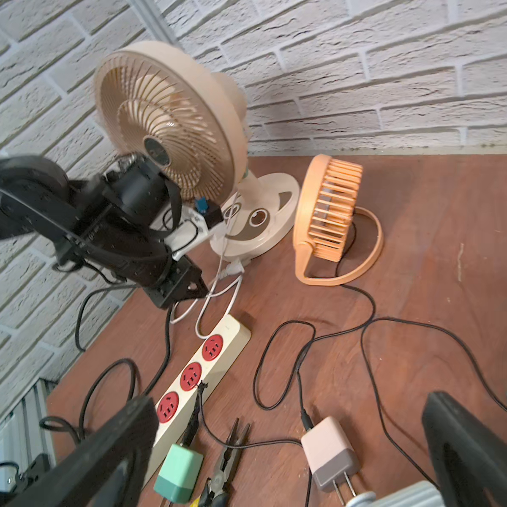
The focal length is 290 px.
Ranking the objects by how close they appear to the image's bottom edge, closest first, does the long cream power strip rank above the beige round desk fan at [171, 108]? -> Yes
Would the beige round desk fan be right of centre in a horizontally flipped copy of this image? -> Yes
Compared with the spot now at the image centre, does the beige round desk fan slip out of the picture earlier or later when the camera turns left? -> Later
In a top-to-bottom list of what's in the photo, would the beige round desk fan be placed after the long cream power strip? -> No
